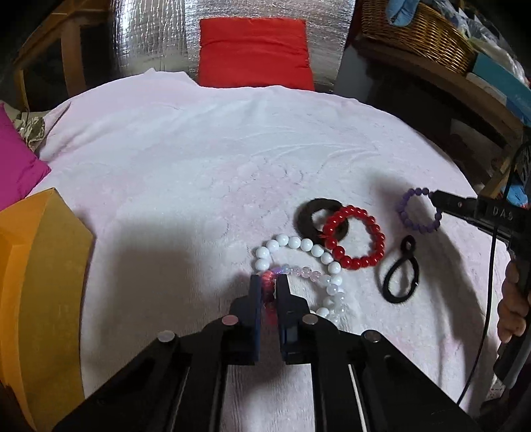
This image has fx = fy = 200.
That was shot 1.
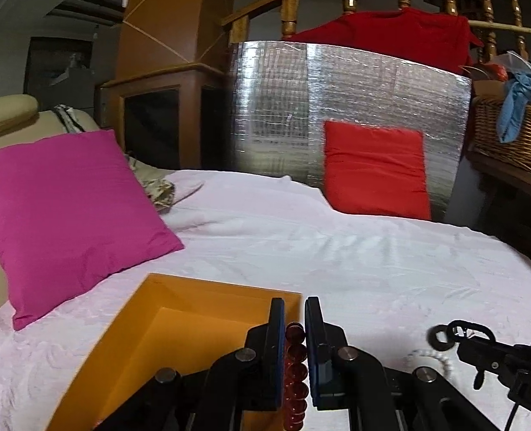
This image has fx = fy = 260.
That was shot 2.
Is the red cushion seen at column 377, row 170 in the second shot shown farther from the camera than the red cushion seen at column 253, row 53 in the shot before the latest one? yep
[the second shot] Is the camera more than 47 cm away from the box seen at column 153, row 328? nope
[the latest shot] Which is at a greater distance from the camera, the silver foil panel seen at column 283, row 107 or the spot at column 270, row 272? silver foil panel seen at column 283, row 107
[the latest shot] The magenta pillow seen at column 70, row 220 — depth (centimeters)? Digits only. 35.6
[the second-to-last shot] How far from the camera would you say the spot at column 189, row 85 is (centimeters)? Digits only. 36.9
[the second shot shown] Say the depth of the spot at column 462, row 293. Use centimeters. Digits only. 34.7
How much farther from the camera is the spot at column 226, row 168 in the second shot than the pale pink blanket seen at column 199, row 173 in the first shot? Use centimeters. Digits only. 93.0
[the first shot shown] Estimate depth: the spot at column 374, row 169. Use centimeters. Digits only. 23.4
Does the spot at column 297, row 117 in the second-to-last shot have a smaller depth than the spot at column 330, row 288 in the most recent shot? yep
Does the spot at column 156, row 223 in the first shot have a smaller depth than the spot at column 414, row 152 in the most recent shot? yep
